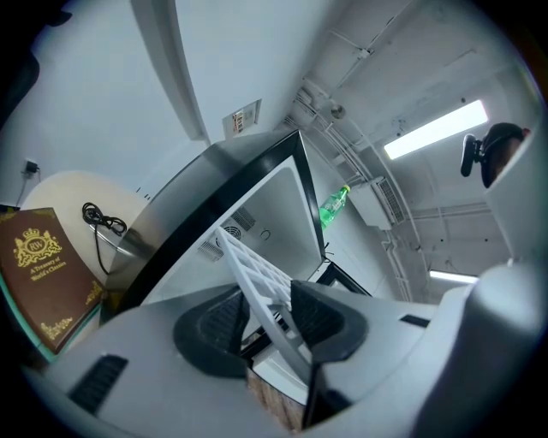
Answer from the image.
1. camera to the spot at (378,292) longer than camera to the spot at (246,123)?
1: No
2: Yes
2
2. Judging from the image, how far is the spot at (309,250) from the spot at (378,292)?
1: 12.6 feet
2: 7.6 feet
1
3. Next: depth of the spot at (309,250) minus depth of the spot at (299,159).
1: 1.6 feet
2: 3.3 feet
3: 0.8 feet
4: 0.4 feet
3
